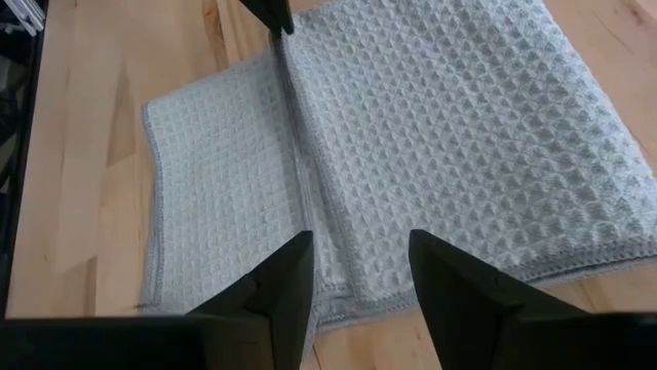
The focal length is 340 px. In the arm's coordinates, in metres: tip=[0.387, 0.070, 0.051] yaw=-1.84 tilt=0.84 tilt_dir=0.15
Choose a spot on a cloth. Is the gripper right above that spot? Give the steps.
Cloth: at (463, 134)
Where the gripper would land: (403, 267)
Error right in the picture ≈ 0.035 m
Error up in the picture ≈ 0.065 m
Picture right, in the arm's axes = (cos(yaw), sin(yaw)) = (cos(-1.84), sin(-1.84)) = (-0.266, -0.964)
Picture up, in the arm's axes = (-sin(yaw), cos(yaw)) = (0.964, -0.266)
Move = error right × picture right + error up × picture up = 0.035 × (-0.266, -0.964) + 0.065 × (0.964, -0.266) = (0.053, -0.051) m
Goal = tip + move = (0.387, 0.070) + (0.053, -0.051) = (0.440, 0.019) m
Distance to move = √(0.053² + (-0.051)²) = 0.074 m
Lined up (within 0.02 m)? 0.074 ≥ 0.02, so no
